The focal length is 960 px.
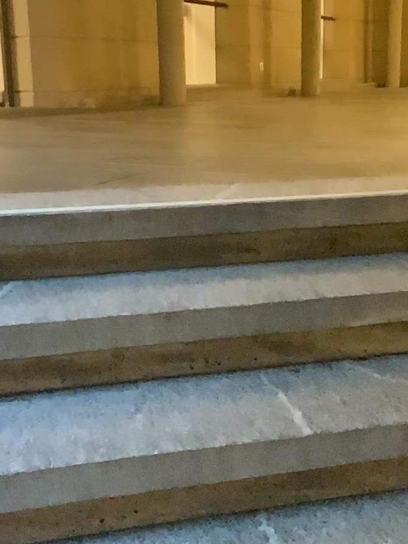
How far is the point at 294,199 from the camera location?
2.26 meters

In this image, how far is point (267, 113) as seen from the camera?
492 centimetres

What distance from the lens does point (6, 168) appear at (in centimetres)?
282

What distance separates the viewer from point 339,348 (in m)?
1.98

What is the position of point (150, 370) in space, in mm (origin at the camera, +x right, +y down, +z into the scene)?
(-105, 194, 1887)

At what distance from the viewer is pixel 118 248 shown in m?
2.15

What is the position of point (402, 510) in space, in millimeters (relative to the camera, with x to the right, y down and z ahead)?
(349, 419, 1663)

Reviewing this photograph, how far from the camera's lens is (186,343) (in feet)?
6.24

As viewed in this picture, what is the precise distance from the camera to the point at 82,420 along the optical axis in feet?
5.60

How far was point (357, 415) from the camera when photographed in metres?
1.68

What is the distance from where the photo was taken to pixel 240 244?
2.23 m
